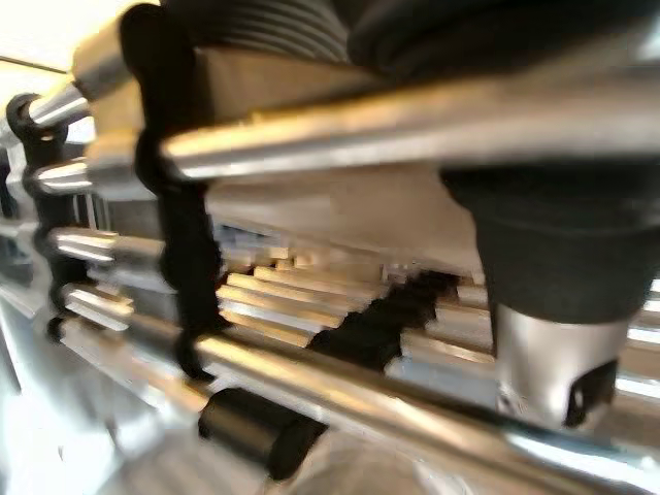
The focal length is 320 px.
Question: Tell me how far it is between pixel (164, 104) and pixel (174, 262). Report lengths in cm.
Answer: 3.5 cm

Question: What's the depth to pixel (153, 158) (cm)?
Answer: 7.1 cm

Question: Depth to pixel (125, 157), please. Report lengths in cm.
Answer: 6.8 cm

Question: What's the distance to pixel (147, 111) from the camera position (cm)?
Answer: 6.8 cm

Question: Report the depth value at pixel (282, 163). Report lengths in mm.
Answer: 60 mm

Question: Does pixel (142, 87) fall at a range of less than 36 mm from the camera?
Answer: No

